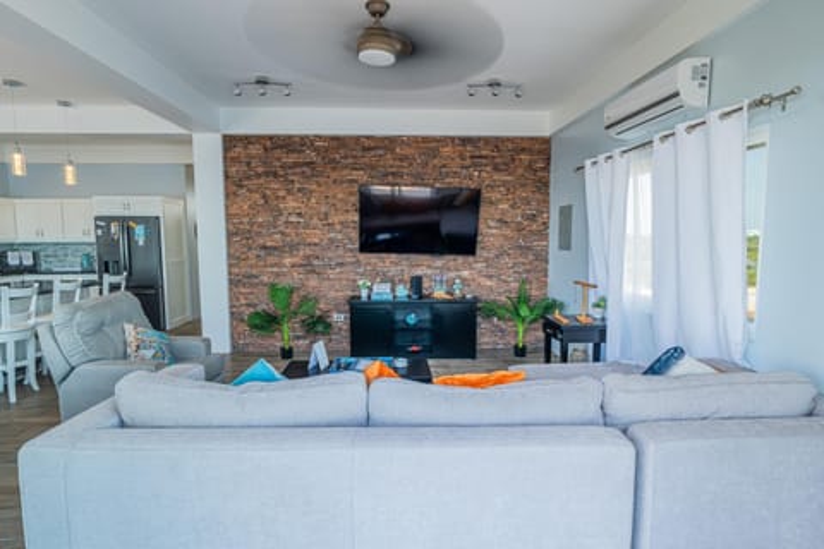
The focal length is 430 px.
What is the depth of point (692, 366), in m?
2.000
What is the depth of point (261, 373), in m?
1.996
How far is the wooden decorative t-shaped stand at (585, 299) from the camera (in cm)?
364.0
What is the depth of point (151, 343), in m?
3.025
